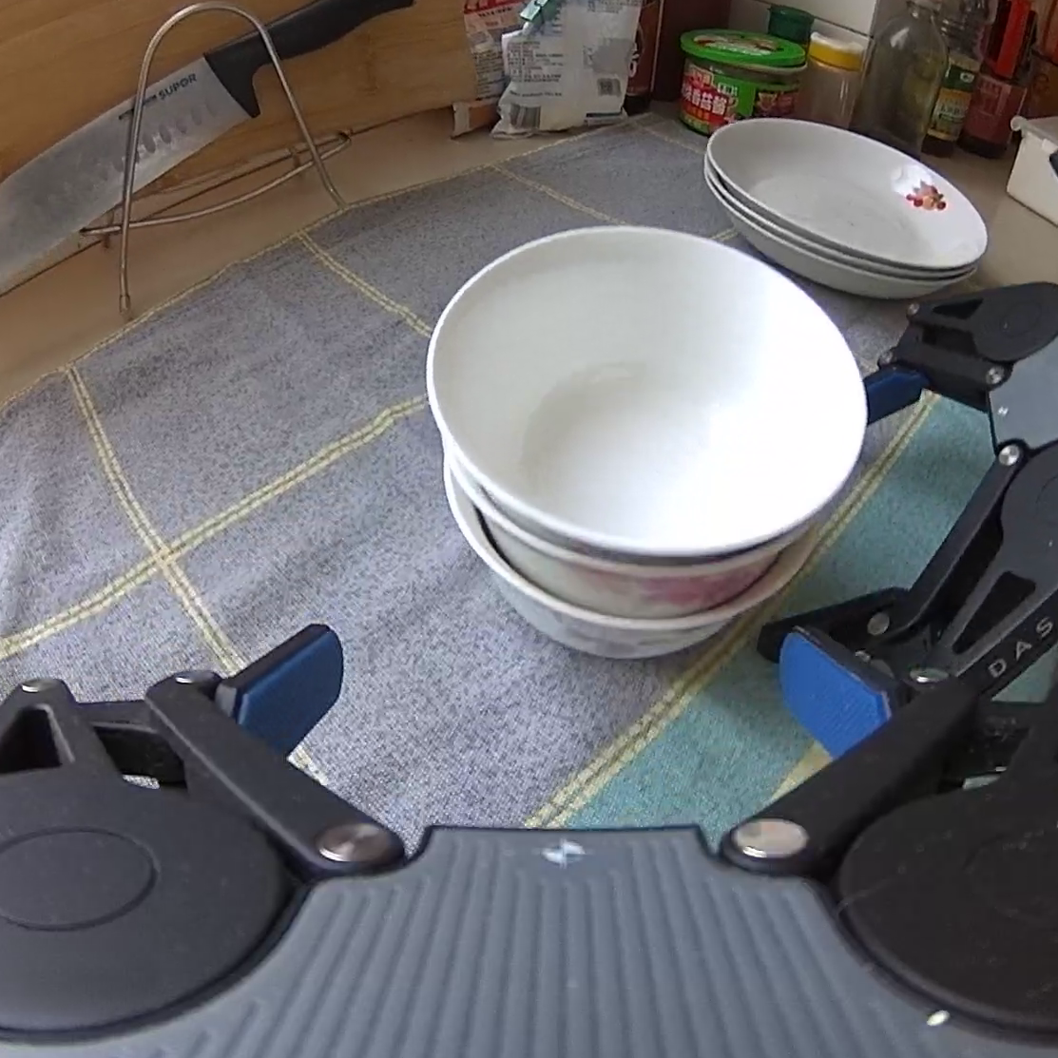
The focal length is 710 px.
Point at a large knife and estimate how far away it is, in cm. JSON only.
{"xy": [66, 184], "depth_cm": 27.8}
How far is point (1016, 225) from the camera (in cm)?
49.6
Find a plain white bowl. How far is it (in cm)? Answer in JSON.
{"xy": [636, 391], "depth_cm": 21.9}
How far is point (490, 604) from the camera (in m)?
0.230
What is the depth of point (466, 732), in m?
0.198
